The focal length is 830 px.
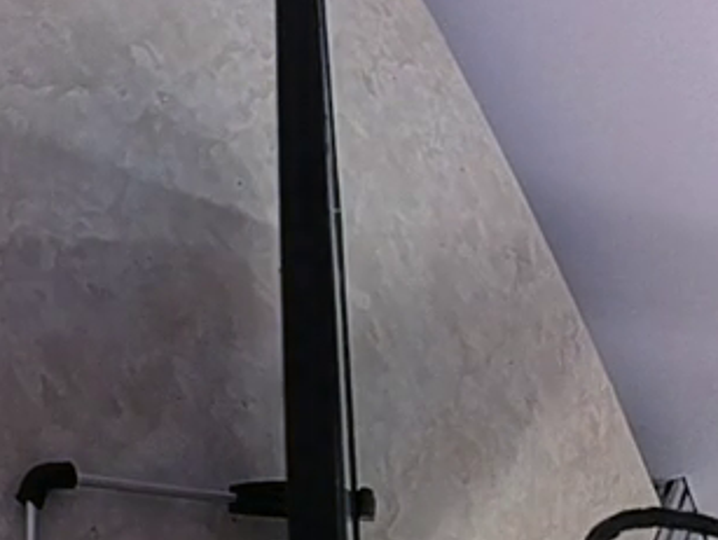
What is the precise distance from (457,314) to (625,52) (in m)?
0.34

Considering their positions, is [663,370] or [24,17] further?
[663,370]

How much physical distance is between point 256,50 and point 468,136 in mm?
257

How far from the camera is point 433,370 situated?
0.53 meters

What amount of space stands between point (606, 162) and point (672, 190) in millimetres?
70

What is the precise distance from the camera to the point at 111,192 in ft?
1.23

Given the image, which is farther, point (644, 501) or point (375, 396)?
point (644, 501)

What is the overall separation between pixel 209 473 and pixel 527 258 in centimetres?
42.1

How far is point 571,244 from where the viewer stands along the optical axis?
80.9 centimetres

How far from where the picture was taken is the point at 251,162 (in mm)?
465

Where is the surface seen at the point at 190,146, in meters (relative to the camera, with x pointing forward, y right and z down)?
(0.430, -0.089, -0.066)

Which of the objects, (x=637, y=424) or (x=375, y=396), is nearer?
(x=375, y=396)

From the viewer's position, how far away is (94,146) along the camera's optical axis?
379 millimetres

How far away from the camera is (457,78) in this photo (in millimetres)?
741

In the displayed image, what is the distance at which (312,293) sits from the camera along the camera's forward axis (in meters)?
0.09

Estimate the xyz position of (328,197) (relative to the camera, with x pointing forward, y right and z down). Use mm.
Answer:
(93, -3, -8)

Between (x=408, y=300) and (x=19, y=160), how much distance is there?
0.28 metres

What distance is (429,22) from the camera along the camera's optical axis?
745 mm

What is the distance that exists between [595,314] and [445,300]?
301 millimetres

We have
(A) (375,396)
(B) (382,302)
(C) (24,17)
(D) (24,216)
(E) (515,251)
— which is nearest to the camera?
(D) (24,216)

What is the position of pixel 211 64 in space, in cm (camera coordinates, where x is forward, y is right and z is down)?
(47.1, -8.6, -12.1)

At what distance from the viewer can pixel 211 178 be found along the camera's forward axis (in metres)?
0.43

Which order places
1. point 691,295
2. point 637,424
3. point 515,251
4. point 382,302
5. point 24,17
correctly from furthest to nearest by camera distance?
point 637,424 > point 691,295 > point 515,251 > point 382,302 > point 24,17
